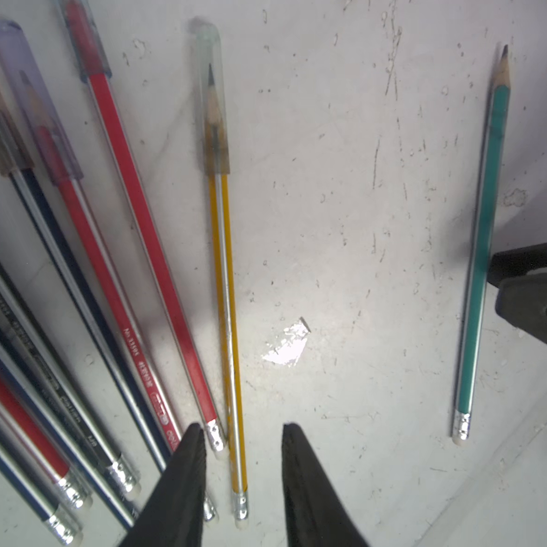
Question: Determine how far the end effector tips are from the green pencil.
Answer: about 147 millimetres

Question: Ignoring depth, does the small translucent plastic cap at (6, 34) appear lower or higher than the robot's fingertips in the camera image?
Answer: higher

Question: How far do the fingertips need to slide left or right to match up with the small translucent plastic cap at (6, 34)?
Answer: 78 millimetres to the left

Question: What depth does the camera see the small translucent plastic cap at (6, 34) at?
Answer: about 101 millimetres

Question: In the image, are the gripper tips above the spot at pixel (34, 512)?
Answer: yes

